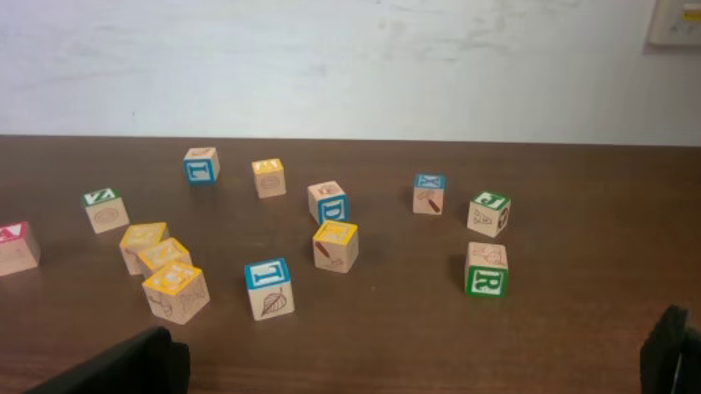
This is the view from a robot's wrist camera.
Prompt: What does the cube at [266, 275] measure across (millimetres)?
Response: Approximately 28 millimetres

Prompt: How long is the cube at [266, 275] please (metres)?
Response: Approximately 0.041 metres

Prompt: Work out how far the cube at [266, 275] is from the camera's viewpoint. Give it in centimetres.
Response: Approximately 32.4 centimetres

